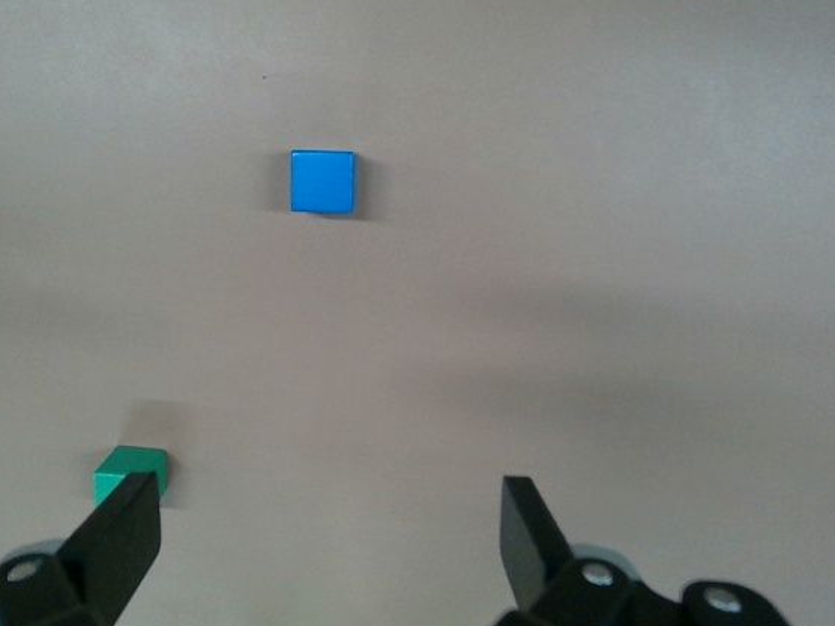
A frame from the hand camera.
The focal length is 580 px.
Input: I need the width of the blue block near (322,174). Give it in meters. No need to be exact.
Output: Something like 0.05 meters.
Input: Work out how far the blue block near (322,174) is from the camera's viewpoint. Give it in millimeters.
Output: 464 millimeters from the camera.
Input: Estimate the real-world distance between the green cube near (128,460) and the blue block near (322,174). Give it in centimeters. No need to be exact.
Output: They're about 34 centimeters apart.
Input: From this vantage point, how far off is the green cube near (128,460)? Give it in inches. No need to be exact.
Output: That's 22 inches.
